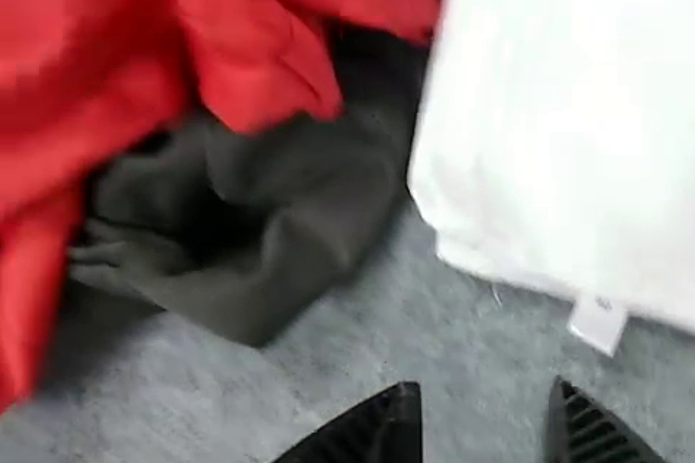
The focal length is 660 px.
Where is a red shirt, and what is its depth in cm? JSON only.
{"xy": [183, 48], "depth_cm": 16.1}
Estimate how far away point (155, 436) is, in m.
0.22
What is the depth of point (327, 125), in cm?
18.6
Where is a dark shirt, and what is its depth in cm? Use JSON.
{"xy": [241, 223], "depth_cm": 19.9}
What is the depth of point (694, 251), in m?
0.21
